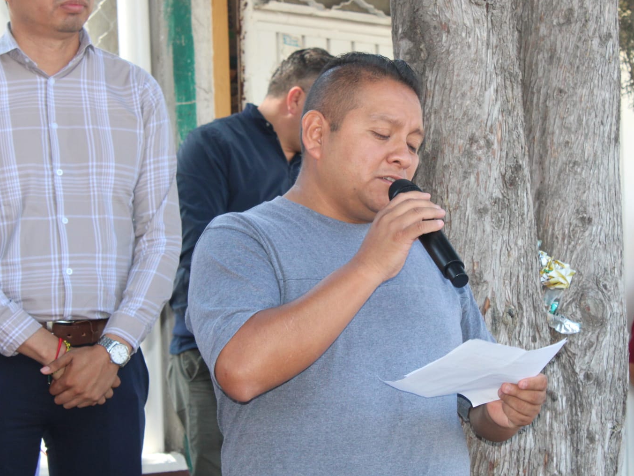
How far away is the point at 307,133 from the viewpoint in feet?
6.36

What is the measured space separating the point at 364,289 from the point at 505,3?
1.17 meters

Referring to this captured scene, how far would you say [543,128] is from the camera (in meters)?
2.60

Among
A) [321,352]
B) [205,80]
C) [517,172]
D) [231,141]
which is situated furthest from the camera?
[205,80]

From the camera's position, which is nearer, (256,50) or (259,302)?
(259,302)

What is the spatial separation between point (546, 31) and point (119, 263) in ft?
4.76

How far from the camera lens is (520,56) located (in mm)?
2681

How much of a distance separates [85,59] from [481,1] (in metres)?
1.22

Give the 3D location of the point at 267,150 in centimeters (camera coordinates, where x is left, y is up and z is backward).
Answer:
(20, 36, -358)

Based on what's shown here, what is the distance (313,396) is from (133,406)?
949 millimetres

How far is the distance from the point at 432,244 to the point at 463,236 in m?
0.63

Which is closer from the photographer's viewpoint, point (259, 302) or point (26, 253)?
point (259, 302)

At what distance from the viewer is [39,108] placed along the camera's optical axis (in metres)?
2.59

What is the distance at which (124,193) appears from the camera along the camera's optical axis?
2.64 meters

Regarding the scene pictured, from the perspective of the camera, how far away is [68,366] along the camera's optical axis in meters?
2.35

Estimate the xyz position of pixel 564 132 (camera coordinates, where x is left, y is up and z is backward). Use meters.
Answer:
(-0.74, 0.31, -2.56)

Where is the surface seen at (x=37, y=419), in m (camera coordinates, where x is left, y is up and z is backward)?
(0.74, -0.48, -2.37)

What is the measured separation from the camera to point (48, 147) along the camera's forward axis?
8.38 ft

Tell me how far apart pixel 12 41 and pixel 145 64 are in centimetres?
184

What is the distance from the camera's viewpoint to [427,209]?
63.0 inches

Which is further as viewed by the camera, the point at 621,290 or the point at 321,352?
the point at 621,290

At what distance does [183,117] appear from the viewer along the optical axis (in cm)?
447

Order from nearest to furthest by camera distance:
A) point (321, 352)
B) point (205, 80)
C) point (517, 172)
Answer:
1. point (321, 352)
2. point (517, 172)
3. point (205, 80)
